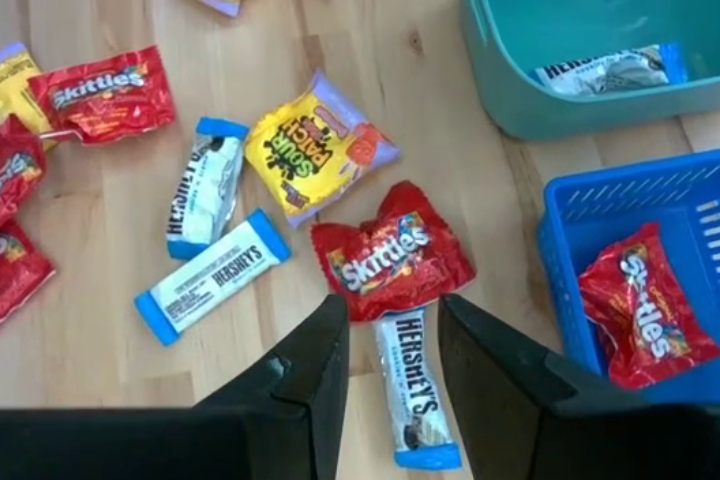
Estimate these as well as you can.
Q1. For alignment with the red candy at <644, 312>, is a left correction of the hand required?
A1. no

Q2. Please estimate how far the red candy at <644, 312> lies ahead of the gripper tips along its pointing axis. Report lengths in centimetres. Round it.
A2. ~11 centimetres

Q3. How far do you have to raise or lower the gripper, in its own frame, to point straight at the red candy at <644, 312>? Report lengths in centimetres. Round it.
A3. down: 6 centimetres

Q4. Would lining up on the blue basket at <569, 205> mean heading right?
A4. yes

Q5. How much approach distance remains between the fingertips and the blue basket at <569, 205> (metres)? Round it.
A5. ~0.13 metres

